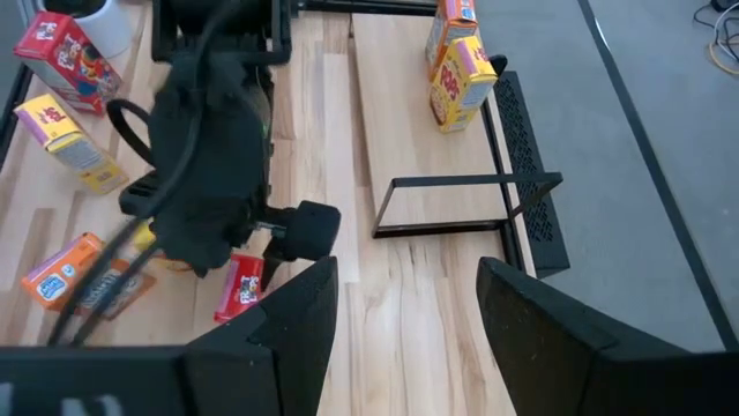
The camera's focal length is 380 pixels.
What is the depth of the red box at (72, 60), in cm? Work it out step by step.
Real size ≈ 7.9 cm
Endpoints: (49, 85), (90, 43)
Size in pixels = √((90 − 49)² + (85 − 43)²) = 59 px
Distance from the camera = focal length × real size / size in pixels = 380 × 7.9 / 59 = 50.9 cm
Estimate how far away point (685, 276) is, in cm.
156.9
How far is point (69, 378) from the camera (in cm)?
3.6
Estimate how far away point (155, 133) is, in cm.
20.5
